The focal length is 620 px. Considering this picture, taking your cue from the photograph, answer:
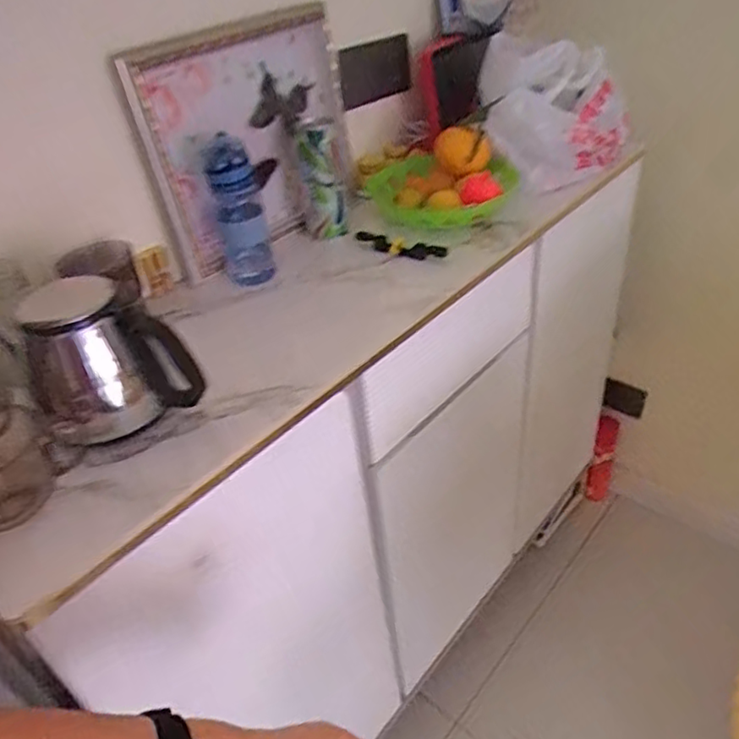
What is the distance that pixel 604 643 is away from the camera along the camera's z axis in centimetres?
141.2

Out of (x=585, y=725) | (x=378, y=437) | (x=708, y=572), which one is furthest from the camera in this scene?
(x=708, y=572)

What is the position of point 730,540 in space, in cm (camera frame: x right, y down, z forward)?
(93.1, 44.1, 159.5)

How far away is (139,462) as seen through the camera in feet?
1.96

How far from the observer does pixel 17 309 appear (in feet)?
2.02

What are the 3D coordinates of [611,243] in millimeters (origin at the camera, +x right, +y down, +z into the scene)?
(469, -245, 1200)

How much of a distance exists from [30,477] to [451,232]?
59.0 centimetres

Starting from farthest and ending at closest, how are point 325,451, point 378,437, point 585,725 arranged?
1. point 585,725
2. point 378,437
3. point 325,451

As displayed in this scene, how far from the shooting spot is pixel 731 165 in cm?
139.1

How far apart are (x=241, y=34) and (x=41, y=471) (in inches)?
24.45

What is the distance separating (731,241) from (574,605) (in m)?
0.94

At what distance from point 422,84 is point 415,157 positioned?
0.421 feet

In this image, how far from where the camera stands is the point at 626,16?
1.22 m

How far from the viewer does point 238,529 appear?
0.64 metres

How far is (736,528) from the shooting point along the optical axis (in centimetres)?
158.9

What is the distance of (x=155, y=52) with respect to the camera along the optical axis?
684mm

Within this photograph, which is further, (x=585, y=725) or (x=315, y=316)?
(x=585, y=725)

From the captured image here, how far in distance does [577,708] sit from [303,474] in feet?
3.28

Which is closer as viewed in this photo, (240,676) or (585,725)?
(240,676)

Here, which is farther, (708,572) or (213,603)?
(708,572)

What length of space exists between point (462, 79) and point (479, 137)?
239mm

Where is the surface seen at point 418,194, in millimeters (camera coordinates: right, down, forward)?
(76, -269, 949)

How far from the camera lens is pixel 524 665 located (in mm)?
1354
